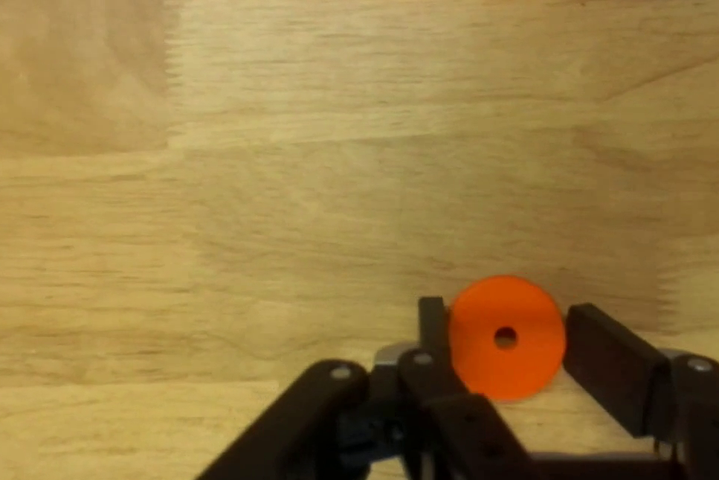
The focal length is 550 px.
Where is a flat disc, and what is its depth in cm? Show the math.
Position in the image: (485, 349)
Edges: (507, 275), (507, 400)
Size in the image = 400 - 275 = 125 px
True size ~ 3.5 cm
Depth = focal length * true size / size in the image = 550 * 3.5 / 125 = 15.4 cm
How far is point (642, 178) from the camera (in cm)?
16.7
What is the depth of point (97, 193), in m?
0.18
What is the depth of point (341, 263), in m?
0.17
